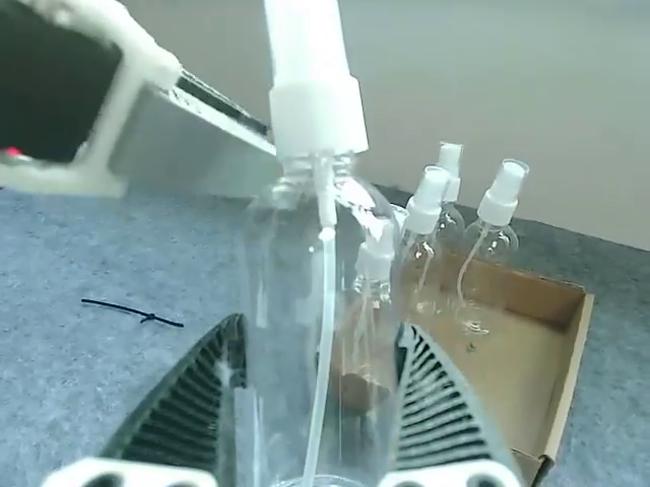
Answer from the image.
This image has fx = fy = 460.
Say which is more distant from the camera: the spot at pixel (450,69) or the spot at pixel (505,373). The spot at pixel (450,69).
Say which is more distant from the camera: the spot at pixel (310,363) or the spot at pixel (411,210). The spot at pixel (411,210).
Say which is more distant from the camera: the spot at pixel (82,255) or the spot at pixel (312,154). The spot at pixel (82,255).
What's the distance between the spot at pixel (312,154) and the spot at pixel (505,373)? Approximately 11.3 in.
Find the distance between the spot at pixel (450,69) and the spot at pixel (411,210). Approximately 9.8 in.
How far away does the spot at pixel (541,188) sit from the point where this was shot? Approximately 18.8 in.
